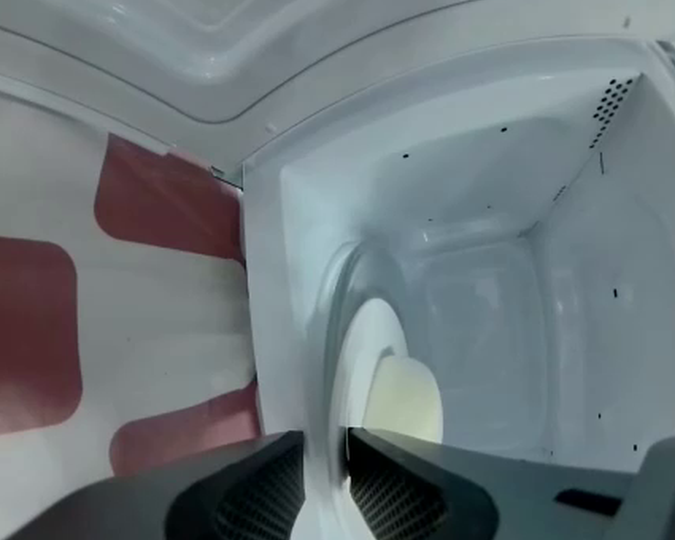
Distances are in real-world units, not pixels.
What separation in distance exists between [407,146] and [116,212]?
138mm

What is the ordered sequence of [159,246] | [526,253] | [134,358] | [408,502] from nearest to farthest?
[408,502] → [134,358] → [159,246] → [526,253]

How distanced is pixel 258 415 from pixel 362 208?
6.35 inches

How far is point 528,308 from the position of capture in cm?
25.7

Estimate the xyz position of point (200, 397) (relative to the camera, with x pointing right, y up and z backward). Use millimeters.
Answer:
(-66, -61, -95)

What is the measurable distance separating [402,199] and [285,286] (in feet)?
0.463

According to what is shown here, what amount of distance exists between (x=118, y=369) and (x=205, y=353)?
43mm

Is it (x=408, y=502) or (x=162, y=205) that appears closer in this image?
(x=408, y=502)

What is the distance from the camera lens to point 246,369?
12.4 cm

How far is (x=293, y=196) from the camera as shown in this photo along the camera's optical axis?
0.397 ft

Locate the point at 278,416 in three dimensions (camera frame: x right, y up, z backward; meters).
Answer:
(-0.027, -0.067, -0.095)

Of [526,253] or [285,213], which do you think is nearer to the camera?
[285,213]

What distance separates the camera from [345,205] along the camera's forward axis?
0.542 feet

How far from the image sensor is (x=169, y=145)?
94 mm

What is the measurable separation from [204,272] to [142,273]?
3.4 centimetres

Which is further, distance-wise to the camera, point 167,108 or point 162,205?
point 162,205

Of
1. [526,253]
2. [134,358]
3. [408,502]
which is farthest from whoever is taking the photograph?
[526,253]

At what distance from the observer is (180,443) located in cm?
7.7

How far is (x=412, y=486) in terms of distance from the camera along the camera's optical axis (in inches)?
2.12

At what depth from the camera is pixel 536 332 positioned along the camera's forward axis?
0.813 ft

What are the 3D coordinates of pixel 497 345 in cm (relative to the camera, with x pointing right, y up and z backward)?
(20.6, -8.9, -26.7)

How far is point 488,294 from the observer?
0.284m

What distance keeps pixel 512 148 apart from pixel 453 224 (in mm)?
141
